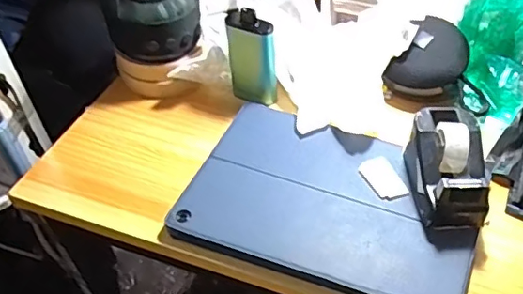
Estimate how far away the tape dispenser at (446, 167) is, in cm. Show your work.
Endpoints: (434, 107), (457, 228)
Actual span: about 10.3 cm
Apparent span = sqrt((457 - 434)^2 + (228 - 107)^2) = 123 px
Focal length: about 530 px
Depth = focal length * actual span / apparent span = 530 * 10.3 / 123 = 44.4 cm
